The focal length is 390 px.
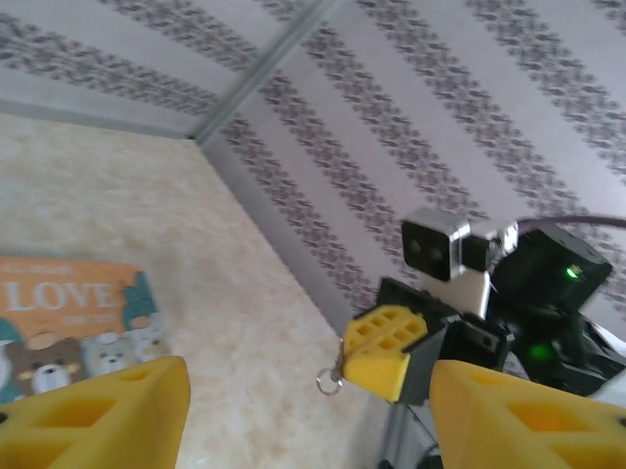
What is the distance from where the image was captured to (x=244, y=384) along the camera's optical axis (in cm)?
51.3

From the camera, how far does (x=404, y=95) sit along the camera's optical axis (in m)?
0.753

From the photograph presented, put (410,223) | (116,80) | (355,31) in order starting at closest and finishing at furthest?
1. (410,223)
2. (116,80)
3. (355,31)

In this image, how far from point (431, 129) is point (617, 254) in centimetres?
40.1

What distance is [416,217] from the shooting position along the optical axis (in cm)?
26.7

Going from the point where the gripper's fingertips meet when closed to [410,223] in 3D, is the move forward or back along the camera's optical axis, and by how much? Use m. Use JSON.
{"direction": "forward", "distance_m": 0.172}

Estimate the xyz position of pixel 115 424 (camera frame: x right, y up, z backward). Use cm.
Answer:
(-3.1, -3.0, -6.2)

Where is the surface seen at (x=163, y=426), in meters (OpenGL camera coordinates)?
(-0.030, -0.039, -0.079)

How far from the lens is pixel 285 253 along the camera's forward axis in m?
0.888

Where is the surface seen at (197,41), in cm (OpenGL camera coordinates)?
(-19.4, 34.8, -67.6)

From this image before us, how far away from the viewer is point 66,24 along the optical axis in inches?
19.62

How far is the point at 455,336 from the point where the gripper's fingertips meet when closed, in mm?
201

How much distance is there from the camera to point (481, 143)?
718 mm

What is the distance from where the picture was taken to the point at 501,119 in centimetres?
70.1

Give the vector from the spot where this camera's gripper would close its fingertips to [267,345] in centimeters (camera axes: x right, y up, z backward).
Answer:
(-6.2, -13.5, -51.0)

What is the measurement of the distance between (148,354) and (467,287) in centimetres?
27.4

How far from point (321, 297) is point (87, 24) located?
25.36 inches

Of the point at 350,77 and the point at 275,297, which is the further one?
the point at 350,77

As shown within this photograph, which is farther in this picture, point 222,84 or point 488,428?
point 222,84

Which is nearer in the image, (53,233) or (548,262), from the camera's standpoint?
(548,262)

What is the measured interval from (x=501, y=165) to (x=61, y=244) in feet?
2.340

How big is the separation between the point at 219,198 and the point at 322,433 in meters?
0.471

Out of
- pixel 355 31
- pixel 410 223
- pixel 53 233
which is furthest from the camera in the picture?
pixel 355 31

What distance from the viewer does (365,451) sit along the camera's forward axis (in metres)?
0.619

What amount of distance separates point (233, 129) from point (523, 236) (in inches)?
28.81

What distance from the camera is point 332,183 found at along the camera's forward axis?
830 mm

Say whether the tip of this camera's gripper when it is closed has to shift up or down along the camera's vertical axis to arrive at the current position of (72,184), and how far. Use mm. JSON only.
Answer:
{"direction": "up", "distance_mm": 105}
